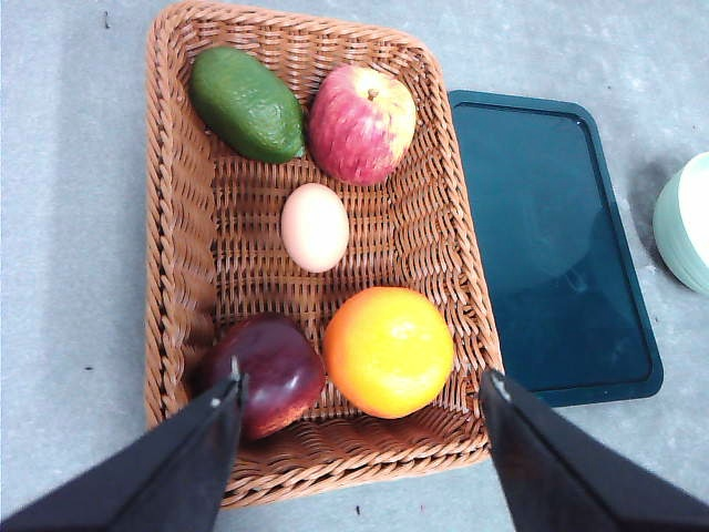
In order to be centred horizontally, the green avocado-like fruit located at x=239, y=99 would have to be shifted to the right.
Considering only the image's vertical axis, the way the egg lies from the green avocado-like fruit located at x=239, y=99 is down.
Carrying the green avocado-like fruit located at x=239, y=99 to the red apple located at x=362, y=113 means a horizontal move to the right in the frame.
In this shot, the vertical image direction of the red apple with respect to the egg is up.
